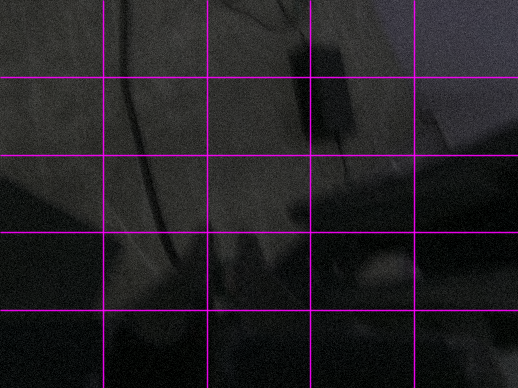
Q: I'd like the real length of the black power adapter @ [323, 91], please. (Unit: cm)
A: 10.7 cm
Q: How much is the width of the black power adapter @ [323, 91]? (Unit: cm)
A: 6.3 cm
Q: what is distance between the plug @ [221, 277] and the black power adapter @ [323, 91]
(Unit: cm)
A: 42.6 cm
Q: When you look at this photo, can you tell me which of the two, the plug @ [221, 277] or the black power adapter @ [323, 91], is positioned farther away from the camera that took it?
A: the black power adapter
